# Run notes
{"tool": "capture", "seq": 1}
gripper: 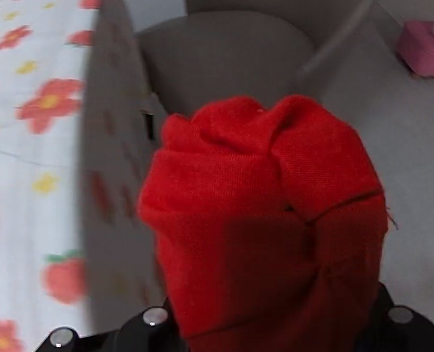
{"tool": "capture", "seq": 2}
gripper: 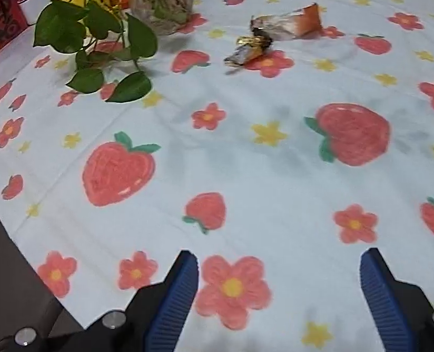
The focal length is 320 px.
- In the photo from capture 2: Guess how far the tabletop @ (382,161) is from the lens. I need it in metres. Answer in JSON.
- {"value_m": 0.251}
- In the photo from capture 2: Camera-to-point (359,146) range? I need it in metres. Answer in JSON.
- {"value_m": 0.265}
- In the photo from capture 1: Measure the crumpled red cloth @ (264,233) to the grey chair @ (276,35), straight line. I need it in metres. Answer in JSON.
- {"value_m": 0.825}
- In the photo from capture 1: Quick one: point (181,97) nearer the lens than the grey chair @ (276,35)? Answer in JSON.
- {"value": true}
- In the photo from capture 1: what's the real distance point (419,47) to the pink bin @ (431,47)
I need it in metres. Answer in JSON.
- {"value_m": 0.064}
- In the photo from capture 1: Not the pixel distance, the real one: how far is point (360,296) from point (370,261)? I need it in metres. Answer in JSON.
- {"value_m": 0.010}
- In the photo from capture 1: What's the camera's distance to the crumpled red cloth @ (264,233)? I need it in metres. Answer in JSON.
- {"value_m": 0.067}
